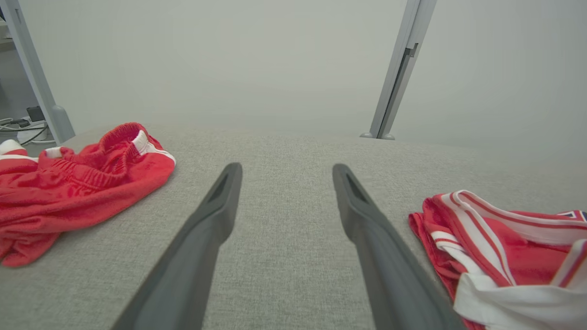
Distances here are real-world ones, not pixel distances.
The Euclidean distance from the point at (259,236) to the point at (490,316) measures 18.4 centimetres.
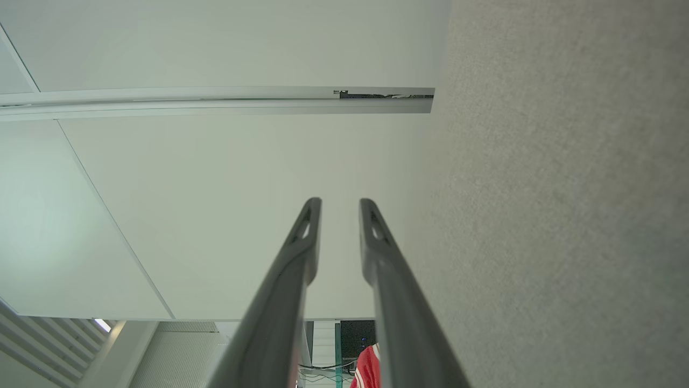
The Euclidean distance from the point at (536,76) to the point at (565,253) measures 11.0 centimetres.
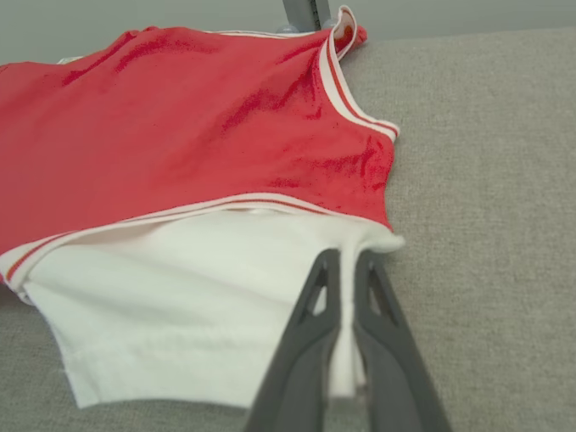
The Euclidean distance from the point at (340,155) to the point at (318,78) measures 8.1 centimetres.
